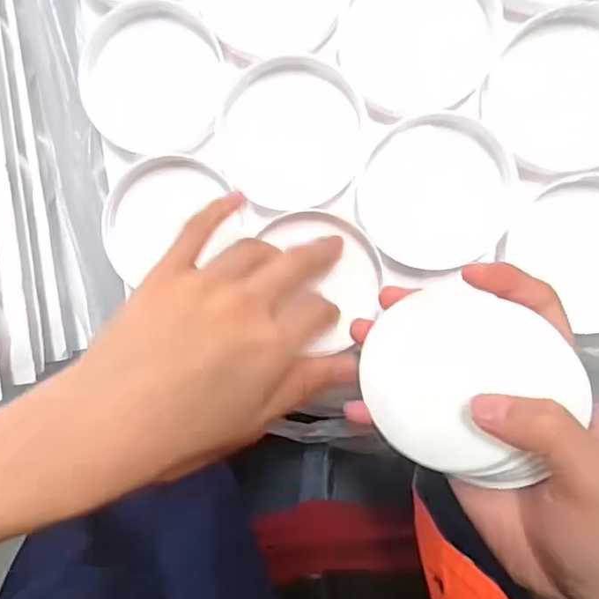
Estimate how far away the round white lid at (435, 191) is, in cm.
30.1
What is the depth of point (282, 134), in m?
0.305
